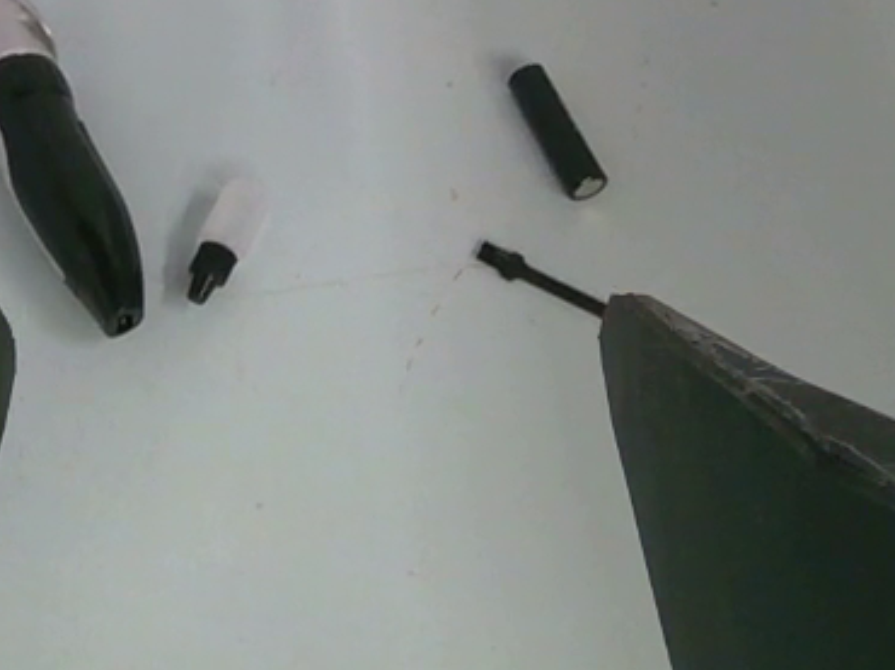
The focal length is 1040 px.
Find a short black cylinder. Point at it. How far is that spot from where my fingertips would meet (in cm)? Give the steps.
Where the fingertips would meet: pixel (303, 325), depth ≈ 14.9 cm
Short black cylinder: pixel (538, 100), depth ≈ 46.5 cm
Forward = object depth − fingertip depth = 46.5 − 14.9 = 31.6 cm
Right of the fingertips ≈ 10.1 cm
Down from the fingertips ≈ -6.0 cm
Distance = √(forward² + right² + down²) = √(31.6² + 10.1² + (-6.0)²) = 33.7 cm
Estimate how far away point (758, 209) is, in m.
0.456
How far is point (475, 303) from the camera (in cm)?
42.3
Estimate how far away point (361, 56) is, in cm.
49.3
